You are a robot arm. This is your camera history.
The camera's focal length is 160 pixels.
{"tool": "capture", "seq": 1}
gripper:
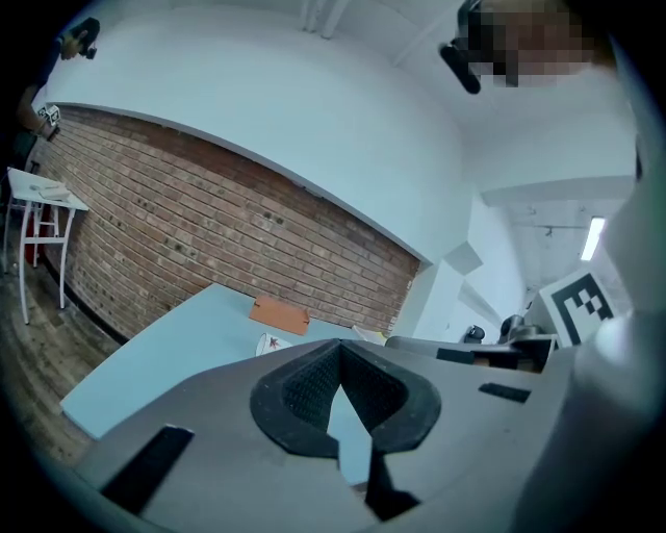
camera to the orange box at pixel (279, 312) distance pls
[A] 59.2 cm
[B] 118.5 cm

A

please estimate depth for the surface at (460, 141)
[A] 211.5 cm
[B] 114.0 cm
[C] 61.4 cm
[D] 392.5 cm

B

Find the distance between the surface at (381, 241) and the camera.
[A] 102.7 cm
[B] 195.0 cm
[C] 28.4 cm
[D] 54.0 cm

A

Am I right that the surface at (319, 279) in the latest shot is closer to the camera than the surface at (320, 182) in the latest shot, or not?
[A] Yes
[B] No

B

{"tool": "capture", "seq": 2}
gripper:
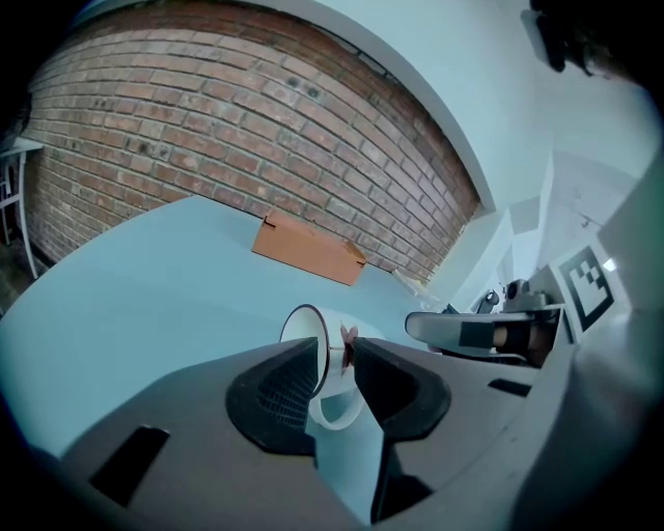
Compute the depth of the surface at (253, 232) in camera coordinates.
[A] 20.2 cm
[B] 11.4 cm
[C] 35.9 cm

C

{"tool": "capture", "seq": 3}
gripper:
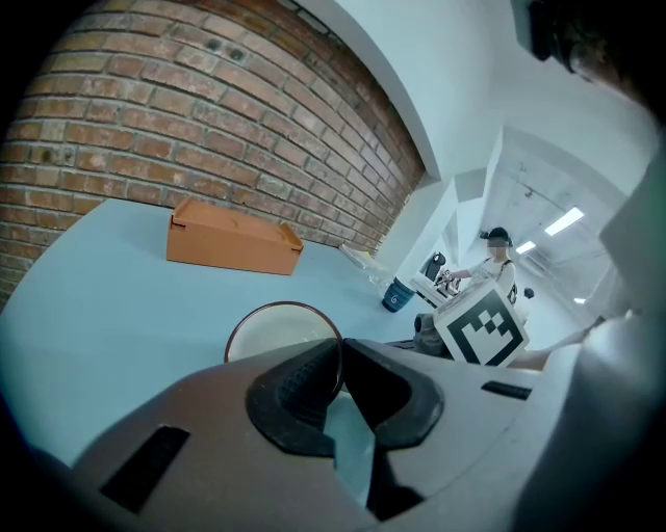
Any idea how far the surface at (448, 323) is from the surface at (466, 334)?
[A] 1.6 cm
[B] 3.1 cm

A

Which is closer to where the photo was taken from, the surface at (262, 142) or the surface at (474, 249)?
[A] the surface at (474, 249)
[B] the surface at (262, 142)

B

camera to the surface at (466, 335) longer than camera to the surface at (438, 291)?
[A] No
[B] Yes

A

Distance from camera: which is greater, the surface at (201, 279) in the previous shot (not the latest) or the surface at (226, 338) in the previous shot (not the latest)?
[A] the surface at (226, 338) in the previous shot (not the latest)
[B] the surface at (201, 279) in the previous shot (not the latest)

B

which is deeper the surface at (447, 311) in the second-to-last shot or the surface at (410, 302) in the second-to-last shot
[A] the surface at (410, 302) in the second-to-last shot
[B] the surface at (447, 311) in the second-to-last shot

A

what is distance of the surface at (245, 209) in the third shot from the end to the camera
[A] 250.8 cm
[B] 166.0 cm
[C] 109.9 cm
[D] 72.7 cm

D

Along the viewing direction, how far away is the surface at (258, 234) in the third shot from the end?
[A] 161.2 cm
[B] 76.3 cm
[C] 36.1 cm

B

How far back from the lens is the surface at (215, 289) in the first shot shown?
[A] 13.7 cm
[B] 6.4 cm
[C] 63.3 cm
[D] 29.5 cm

C

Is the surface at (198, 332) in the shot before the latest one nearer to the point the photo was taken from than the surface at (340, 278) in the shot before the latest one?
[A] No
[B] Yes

B

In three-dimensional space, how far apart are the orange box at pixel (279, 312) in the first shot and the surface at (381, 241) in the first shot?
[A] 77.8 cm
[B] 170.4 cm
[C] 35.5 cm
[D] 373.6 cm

A

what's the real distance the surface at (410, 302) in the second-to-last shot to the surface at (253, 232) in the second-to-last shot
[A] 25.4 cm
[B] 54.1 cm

B

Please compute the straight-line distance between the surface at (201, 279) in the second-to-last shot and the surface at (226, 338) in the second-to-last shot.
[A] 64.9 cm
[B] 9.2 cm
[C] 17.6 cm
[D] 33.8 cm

B

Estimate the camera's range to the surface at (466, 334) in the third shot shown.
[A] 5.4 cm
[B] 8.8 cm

B

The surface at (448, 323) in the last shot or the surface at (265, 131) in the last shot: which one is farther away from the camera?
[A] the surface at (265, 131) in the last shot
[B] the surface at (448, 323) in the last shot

A

